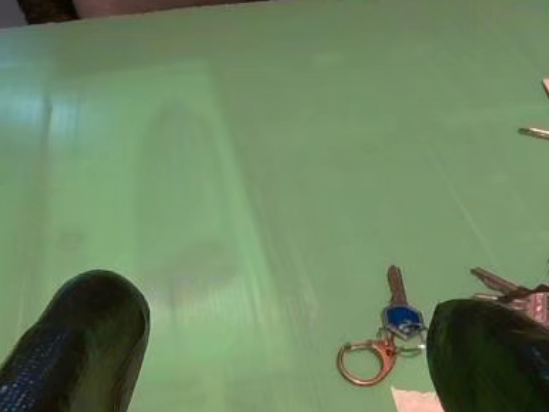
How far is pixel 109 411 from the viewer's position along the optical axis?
85 mm

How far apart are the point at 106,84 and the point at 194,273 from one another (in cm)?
22.2

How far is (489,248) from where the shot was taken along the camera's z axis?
34.6cm

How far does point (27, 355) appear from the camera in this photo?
2.77 inches

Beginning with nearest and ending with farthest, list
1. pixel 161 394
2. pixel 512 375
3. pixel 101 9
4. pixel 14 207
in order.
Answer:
pixel 512 375 < pixel 161 394 < pixel 14 207 < pixel 101 9

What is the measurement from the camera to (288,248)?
1.137 ft

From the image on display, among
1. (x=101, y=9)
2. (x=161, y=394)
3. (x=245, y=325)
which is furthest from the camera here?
(x=101, y=9)

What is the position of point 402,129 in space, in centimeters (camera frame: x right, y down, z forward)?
(9.1, -5.4, 43.1)

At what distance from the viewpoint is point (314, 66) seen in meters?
0.496

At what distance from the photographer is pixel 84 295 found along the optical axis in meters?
0.087

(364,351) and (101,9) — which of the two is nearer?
(364,351)

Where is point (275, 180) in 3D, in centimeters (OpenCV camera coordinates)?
(0.1, -1.6, 39.1)

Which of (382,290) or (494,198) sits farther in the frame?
(494,198)

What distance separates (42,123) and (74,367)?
0.411 m

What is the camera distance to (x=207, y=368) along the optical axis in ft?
0.938

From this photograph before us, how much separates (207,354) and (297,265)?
0.249 ft

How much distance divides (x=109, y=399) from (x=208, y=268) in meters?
0.251

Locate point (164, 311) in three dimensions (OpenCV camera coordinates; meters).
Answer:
(-0.059, 0.057, 0.312)

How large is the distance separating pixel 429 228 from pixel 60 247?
222 millimetres

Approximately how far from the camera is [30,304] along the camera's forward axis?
0.315 meters

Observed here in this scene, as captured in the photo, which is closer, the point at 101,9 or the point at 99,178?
the point at 99,178

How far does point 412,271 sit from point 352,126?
14.0cm

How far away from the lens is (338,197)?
0.379m
